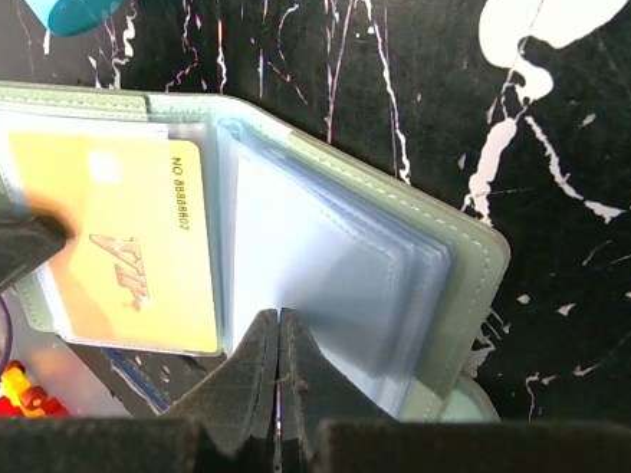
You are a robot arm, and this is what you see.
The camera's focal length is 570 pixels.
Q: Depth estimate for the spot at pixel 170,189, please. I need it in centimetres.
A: From the lens, the spot at pixel 170,189 is about 15.5 centimeters away.
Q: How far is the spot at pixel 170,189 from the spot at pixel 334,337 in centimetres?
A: As the crow flies, the spot at pixel 170,189 to the spot at pixel 334,337 is 6.1 centimeters.
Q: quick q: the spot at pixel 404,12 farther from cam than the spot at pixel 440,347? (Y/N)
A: N
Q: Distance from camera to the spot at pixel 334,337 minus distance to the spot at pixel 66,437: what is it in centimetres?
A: In this image, the spot at pixel 334,337 is behind the spot at pixel 66,437 by roughly 11.0 centimeters.
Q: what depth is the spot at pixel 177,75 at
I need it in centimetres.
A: From the lens, the spot at pixel 177,75 is about 16.2 centimeters away.
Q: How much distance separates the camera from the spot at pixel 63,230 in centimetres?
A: Measured from the camera, the spot at pixel 63,230 is 16.8 centimeters away.
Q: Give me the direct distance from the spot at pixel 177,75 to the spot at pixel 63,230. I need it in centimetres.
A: The straight-line distance between the spot at pixel 177,75 and the spot at pixel 63,230 is 5.8 centimeters.
